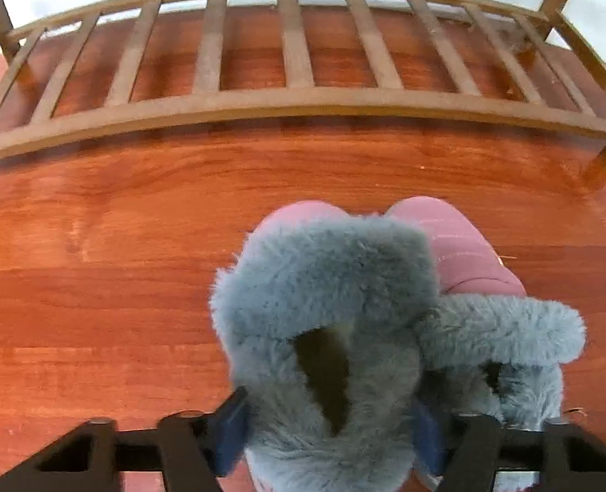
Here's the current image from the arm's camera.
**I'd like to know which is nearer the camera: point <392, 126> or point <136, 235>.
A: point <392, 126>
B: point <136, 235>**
B

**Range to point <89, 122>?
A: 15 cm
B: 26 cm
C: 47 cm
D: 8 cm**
B

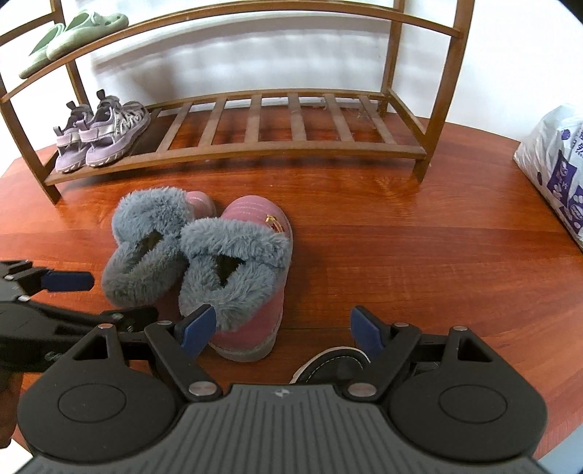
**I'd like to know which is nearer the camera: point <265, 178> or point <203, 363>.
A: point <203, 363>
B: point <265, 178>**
A

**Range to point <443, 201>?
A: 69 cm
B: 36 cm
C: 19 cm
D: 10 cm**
B

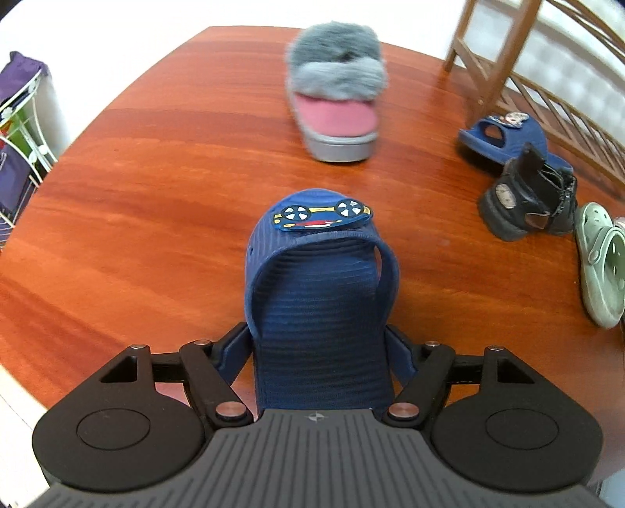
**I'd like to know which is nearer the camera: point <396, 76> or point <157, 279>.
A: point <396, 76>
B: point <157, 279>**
B

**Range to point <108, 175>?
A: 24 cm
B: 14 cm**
A

